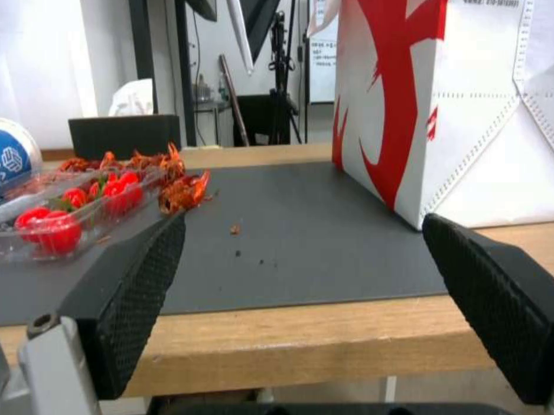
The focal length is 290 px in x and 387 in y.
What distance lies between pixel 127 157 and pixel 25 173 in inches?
11.02

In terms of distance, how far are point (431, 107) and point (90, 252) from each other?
33.1cm

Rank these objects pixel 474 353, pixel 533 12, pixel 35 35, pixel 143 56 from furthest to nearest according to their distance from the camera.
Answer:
pixel 143 56
pixel 35 35
pixel 533 12
pixel 474 353

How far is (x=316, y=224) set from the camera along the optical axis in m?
0.299

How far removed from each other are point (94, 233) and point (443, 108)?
34.8 centimetres

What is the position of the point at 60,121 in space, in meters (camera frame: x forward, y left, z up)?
(0.733, 0.557, 0.165)

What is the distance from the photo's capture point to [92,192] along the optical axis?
35.3 centimetres

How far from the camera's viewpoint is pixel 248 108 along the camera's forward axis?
272.7 cm

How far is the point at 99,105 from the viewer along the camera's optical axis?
79.6 centimetres

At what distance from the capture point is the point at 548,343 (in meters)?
0.069

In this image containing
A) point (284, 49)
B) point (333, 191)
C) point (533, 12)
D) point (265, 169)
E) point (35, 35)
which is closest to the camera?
point (533, 12)

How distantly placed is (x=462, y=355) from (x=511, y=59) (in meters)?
0.208

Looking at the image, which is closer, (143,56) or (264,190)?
(264,190)

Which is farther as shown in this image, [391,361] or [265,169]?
[265,169]

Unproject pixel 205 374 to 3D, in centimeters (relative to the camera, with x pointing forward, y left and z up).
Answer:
(16.1, 4.0, -7.1)

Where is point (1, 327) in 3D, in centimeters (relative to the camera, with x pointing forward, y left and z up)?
(19.1, 18.4, -6.0)

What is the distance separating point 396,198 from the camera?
308 millimetres

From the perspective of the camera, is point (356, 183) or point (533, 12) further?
point (356, 183)

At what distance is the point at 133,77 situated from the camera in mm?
979

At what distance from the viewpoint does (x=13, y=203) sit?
0.330 m

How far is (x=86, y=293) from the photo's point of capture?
0.249ft

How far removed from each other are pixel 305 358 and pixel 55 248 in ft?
0.787

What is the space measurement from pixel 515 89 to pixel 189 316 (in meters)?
0.309
